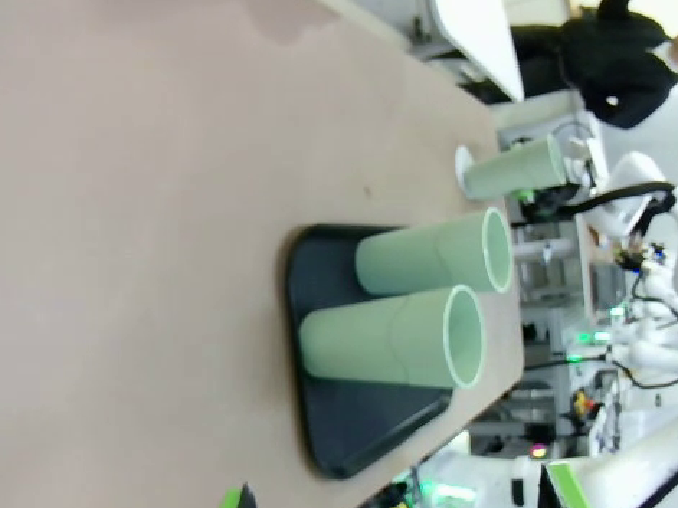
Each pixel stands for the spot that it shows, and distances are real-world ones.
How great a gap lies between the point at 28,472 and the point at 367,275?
15.62 inches

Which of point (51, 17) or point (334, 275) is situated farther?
point (334, 275)

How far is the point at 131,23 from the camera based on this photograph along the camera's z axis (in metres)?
0.42

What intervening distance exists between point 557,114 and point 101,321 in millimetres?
4281

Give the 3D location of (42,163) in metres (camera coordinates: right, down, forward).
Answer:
(-0.208, -0.067, 0.323)

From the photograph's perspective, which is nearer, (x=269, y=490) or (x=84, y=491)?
(x=84, y=491)

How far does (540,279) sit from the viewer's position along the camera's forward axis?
2535 mm

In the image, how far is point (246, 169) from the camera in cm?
54.9

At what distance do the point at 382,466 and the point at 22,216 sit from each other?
0.51m

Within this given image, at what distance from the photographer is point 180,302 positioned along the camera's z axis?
0.43 m

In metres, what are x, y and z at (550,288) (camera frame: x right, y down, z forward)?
(1.077, 0.164, 2.507)

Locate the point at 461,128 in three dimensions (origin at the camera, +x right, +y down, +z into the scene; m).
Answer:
(0.244, -0.255, 1.016)

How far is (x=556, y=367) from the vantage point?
2.35 m

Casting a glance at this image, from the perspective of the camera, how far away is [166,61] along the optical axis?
453 mm

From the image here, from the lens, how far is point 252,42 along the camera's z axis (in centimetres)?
59.0

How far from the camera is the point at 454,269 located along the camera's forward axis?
501mm

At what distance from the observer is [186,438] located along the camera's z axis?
1.320 ft

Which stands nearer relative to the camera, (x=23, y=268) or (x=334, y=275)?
(x=23, y=268)

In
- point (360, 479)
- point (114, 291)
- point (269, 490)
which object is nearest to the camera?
point (114, 291)

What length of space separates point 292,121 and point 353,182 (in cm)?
11.9

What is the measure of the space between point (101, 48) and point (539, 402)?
2.52 meters

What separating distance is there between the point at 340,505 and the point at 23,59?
56.2cm

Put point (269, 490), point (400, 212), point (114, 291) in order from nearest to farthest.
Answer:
point (114, 291), point (269, 490), point (400, 212)
